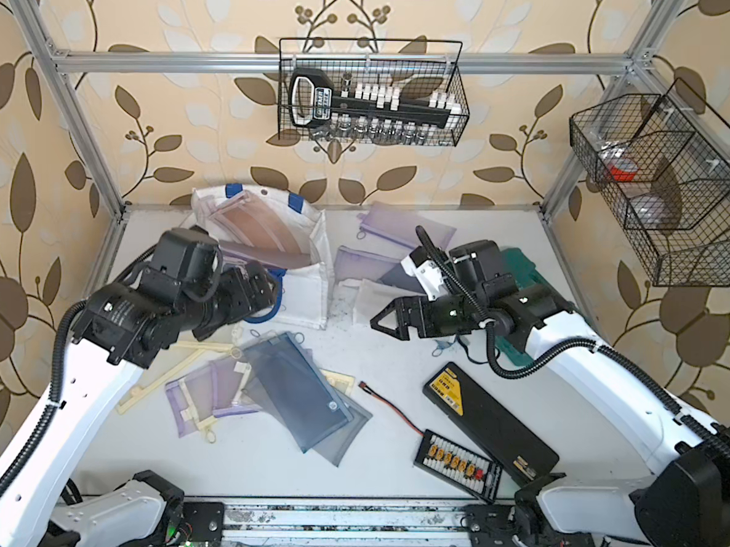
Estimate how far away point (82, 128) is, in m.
1.056
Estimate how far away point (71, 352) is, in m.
0.434
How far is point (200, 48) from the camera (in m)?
0.933
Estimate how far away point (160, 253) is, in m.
0.494
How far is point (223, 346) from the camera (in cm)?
95.1
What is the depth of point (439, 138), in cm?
89.2
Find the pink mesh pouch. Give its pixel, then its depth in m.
(243, 210), 0.966 m
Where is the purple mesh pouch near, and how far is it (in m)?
(350, 262), 1.135 m
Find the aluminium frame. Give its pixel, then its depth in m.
(633, 76), 0.928 m
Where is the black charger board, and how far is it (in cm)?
(478, 474), 79.5 cm
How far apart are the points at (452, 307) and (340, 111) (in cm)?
43.6
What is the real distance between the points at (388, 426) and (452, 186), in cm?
66.1
